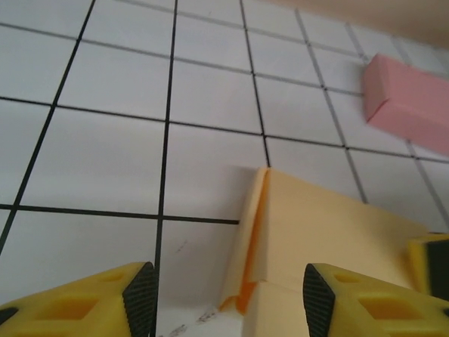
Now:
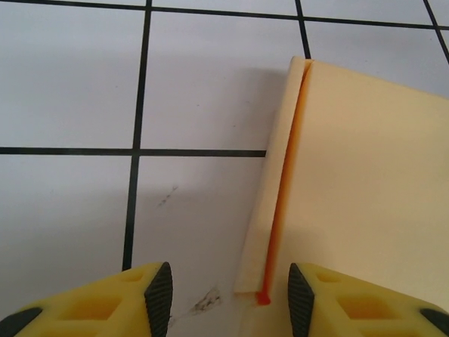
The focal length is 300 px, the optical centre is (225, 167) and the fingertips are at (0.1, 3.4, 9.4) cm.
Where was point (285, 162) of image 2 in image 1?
[255, 228]
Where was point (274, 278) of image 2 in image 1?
[252, 293]
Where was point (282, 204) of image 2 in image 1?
[254, 252]
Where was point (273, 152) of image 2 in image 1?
[248, 222]
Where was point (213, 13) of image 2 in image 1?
[209, 128]
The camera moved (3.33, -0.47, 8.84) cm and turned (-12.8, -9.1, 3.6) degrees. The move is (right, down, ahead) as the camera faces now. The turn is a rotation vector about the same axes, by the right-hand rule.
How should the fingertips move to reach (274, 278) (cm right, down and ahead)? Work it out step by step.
Same point in image 1: (252, 293)
Lens distortion: small
With the camera's turn undone = (252, 293) rotated by (12.8, 9.1, -3.6) degrees = (304, 219)
Shift in y = 219 - 278 = -59 px
Pixels from centre = 219 - 167 = 52 px
Depth = (focal length * move down - pixels from centre * move ahead) / shift = (300 * (-0.47) - 52 * 8.84) / (-59) = (-141 - 459.68) / (-59) = -600.68 / (-59) = 10.2 cm
Right of the camera = (x - centre x) * depth / focal length = (274 - 225) * 10.2 / 300 = 1.7 cm
Down from the camera = (y - centre y) * depth / focal length = (278 - 167) * 10.2 / 300 = 3.8 cm
From the fingertips = (right, down, depth) - fingertips = (1.7, 3.8, 10.2) - (0.1, 3.4, 9.4) = (1.6, 0.4, 0.8) cm
Between the fingers? maybe
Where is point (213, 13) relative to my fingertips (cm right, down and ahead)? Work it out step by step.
Same point in image 1: (209, 128)
Lens distortion: small
With the camera's turn undone = (209, 128) rotated by (12.8, 9.1, -3.6) degrees = (253, 56)
Shift in y = 56 - 13 = 43 px
Pixels from centre = 56 - 167 = -111 px
Depth = (focal length * move down - pixels from centre * move ahead) / shift = (300 * (-0.47) - (-111) * 8.84) / 43 = (-141 - (-981.24)) / 43 = 840.24 / 43 = 19.5 cm
Right of the camera = (x - centre x) * depth / focal length = (213 - 225) * 19.5 / 300 = -0.8 cm
Down from the camera = (y - centre y) * depth / focal length = (13 - 167) * 19.5 / 300 = -10.0 cm
From the fingertips = (right, down, depth) - fingertips = (-0.8, -10.0, 19.5) - (0.1, 3.4, 9.4) = (-0.9, -13.4, 10.1) cm
Between the fingers? no
